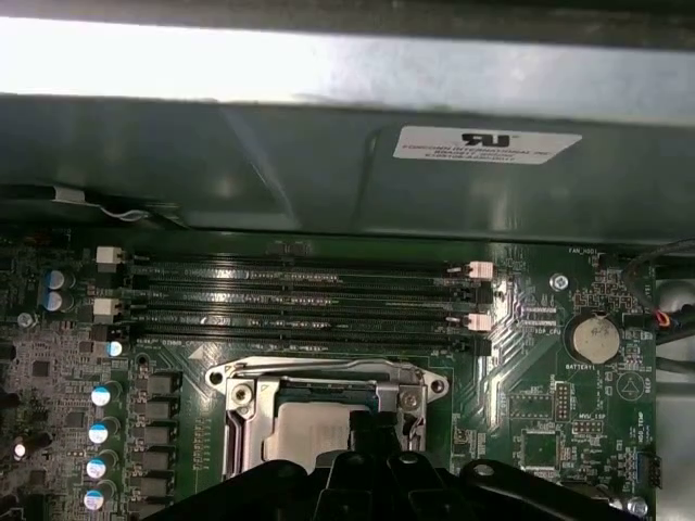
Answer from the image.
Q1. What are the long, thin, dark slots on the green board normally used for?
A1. They hold memory modules for the computer.

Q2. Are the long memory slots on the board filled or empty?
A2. Empty

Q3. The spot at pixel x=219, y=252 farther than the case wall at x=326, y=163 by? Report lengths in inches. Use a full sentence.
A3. The distance from the camera to the spot at pixel x=219, y=252 exceeds that to the case wall at x=326, y=163 by 3.6 inches.

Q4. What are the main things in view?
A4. Circuit board, processor socket, memory slots, coin battery, metal case, label, cables, black gripper

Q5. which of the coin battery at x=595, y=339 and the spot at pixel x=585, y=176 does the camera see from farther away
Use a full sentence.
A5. In terms of distance to the camera, between the coin battery at x=595, y=339 and the spot at pixel x=585, y=176 the larger belongs to the coin battery at x=595, y=339.

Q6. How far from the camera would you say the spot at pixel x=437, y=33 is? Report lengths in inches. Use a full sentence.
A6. The camera sees the spot at pixel x=437, y=33 at a depth of 1.5 inches.

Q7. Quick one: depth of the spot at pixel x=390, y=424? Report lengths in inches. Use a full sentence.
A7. From where the picture was taken, the spot at pixel x=390, y=424 is about 5.5 inches away.

